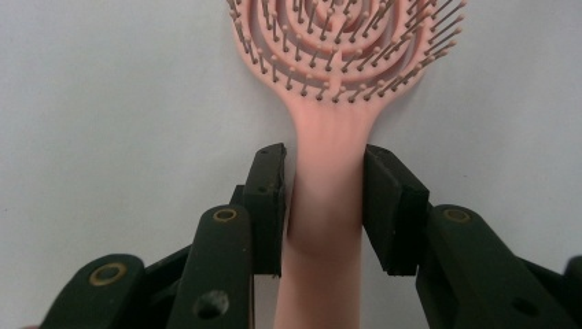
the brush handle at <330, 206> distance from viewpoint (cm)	8.3
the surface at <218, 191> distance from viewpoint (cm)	11.2
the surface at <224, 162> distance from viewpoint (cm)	11.2
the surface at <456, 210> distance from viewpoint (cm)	6.9
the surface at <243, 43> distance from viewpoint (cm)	9.1
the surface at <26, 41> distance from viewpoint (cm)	11.1
